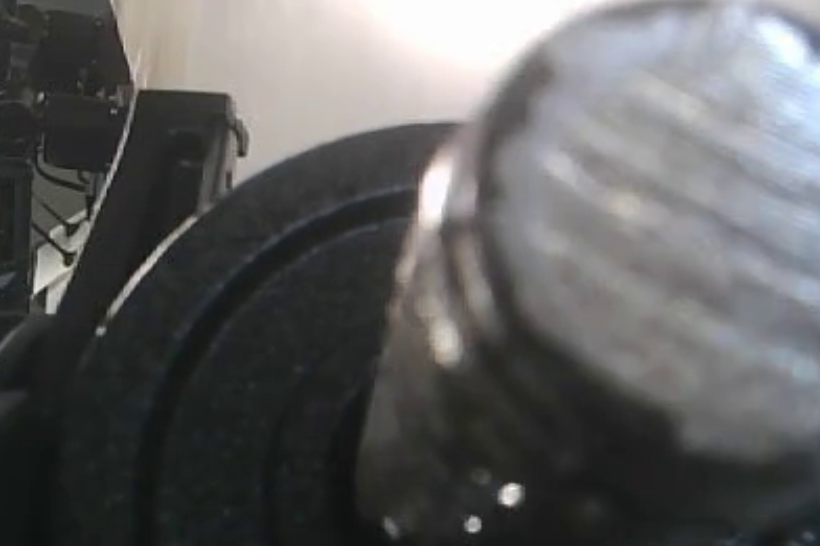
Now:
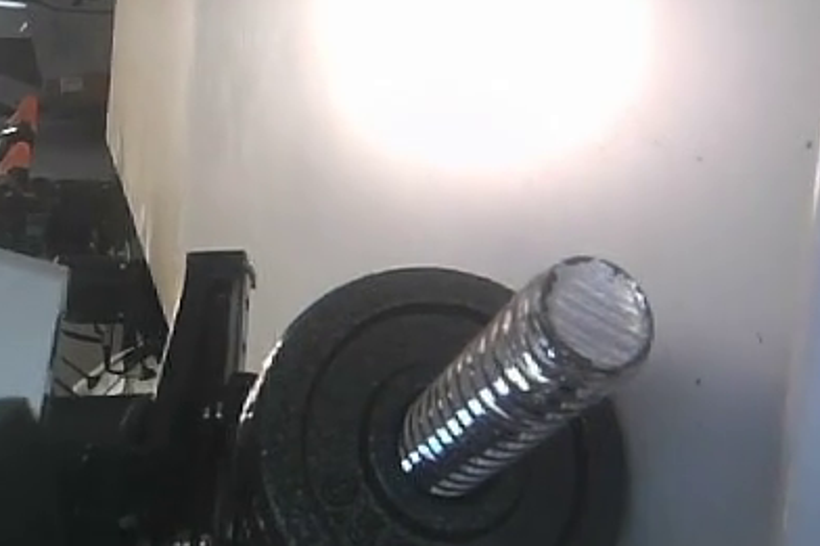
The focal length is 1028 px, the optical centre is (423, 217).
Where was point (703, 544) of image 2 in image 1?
on the gripper
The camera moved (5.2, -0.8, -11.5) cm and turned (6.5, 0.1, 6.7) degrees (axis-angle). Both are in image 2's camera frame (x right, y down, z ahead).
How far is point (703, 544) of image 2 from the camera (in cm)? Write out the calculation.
In image 1: it moves with the camera, so can't triangulate
Depth ~ 9.1 cm
